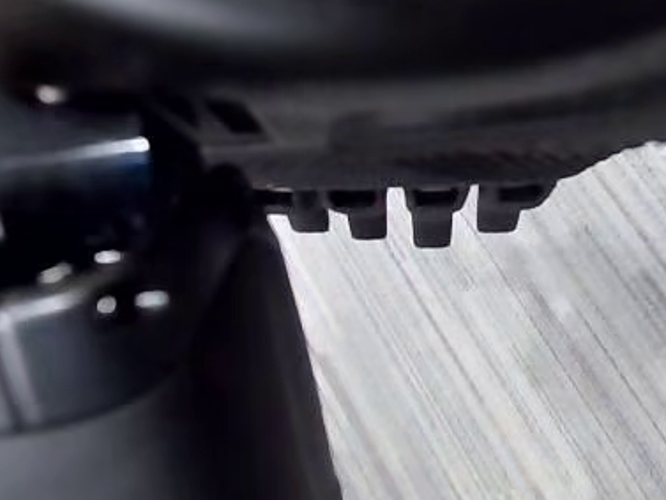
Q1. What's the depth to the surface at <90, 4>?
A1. The distance from the camera to the surface at <90, 4> is 4.6 centimetres.

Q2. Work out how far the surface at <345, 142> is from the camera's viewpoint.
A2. From the viewpoint of this photo, the surface at <345, 142> is 6.1 centimetres away.

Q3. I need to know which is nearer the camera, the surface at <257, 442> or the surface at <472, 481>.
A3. For the surface at <257, 442> versus the surface at <472, 481>, closer to the camera is the surface at <257, 442>.

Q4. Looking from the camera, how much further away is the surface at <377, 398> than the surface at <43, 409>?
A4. The difference in camera distance, the surface at <377, 398> minus the surface at <43, 409>, is 95.3 centimetres.

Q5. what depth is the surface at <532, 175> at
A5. Seen from the camera, the surface at <532, 175> lies at a depth of 7.9 centimetres.

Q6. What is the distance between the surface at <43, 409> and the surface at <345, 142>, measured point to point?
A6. In the real scene, the surface at <43, 409> and the surface at <345, 142> are separated by 4.0 centimetres, point to point.

